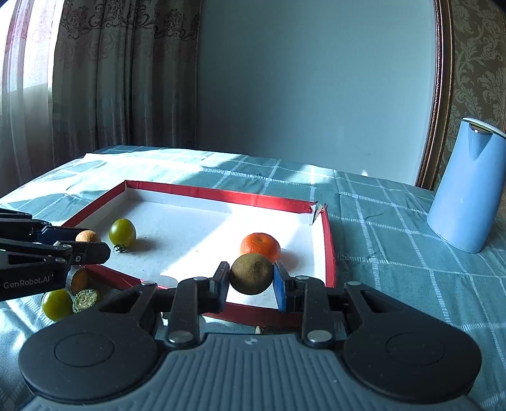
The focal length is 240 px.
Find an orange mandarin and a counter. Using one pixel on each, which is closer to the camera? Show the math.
Orange mandarin: pixel (261, 243), depth ≈ 24.1 cm
Counter: pixel (395, 253), depth ≈ 28.5 cm
Depths: 24.1 < 28.5
Answer: orange mandarin
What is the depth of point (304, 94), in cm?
98.0
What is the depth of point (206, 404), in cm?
3.4
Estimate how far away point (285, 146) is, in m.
1.13
